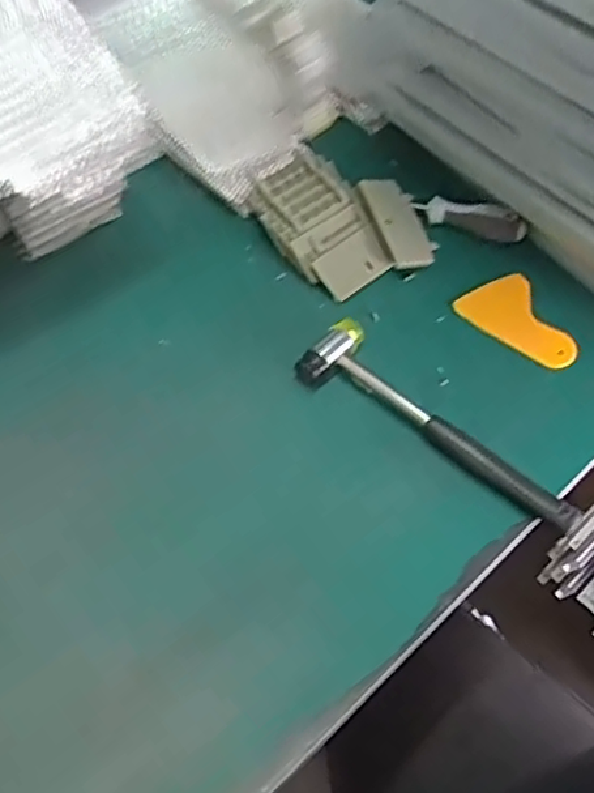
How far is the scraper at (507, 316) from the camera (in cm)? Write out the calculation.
Opposite edges: (467, 292), (574, 363)
Physical size ~ 10.9 cm
Size in pixels = sqrt((574 - 467)**2 + (363 - 292)**2) = 128 px
Focal length ~ 810 px
Distance from the camera = focal length * physical size / size in pixels = 810 * 10.9 / 128 = 69.0 cm
